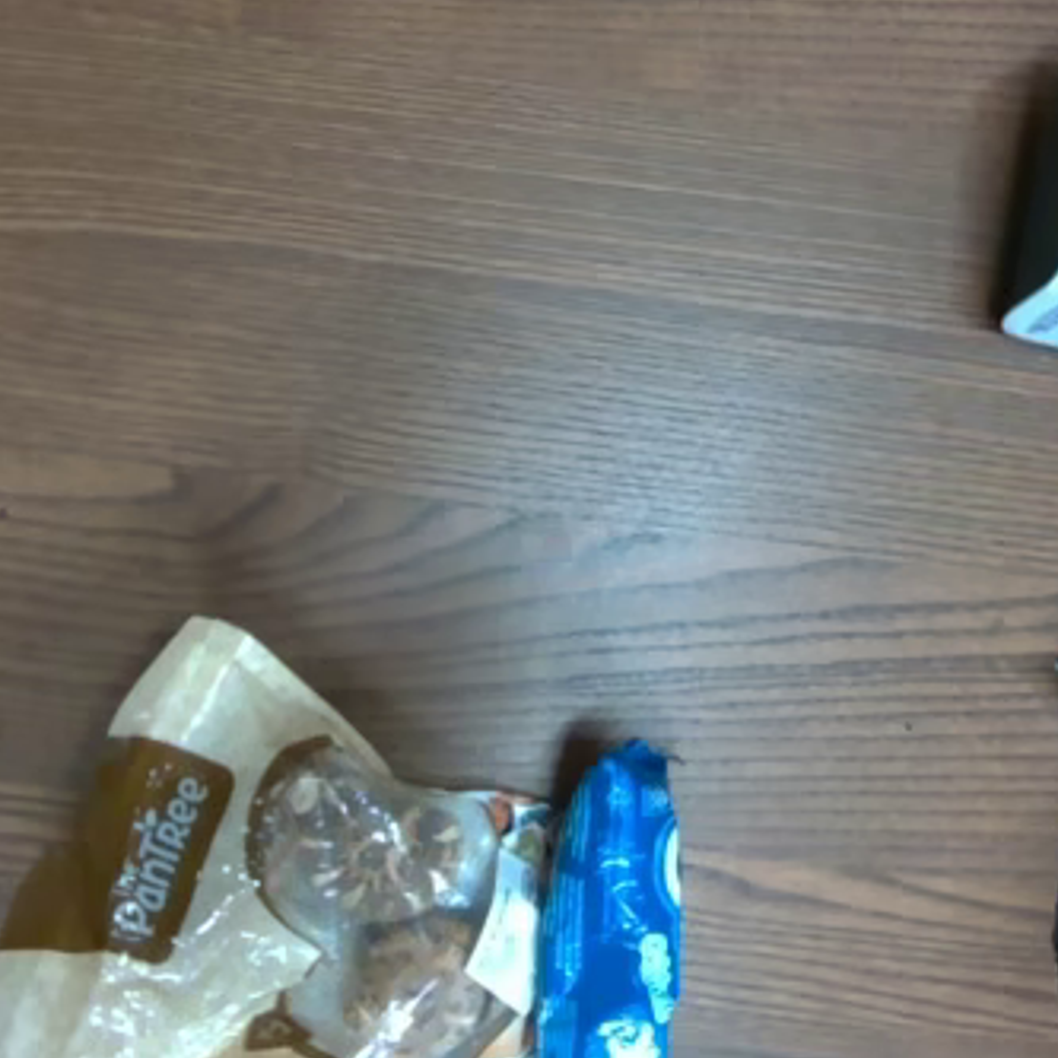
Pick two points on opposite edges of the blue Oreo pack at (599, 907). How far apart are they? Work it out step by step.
Actual size ≈ 4.4 cm
Edge pixels: (548, 907), (678, 907)
Size in the image = 678 − 548 = 130 px
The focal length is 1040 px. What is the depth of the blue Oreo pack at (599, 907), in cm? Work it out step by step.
Distance = focal length × actual size / size in the image = 1040 × 4.4 / 130 = 35.2 cm
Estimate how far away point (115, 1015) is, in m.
0.34
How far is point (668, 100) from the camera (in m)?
0.41
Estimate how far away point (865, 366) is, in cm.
40.9
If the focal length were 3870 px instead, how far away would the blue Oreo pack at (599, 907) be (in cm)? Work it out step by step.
Distance = focal length × actual size / size in the image = 3870 × 4.4 / 130 = 131.0 cm
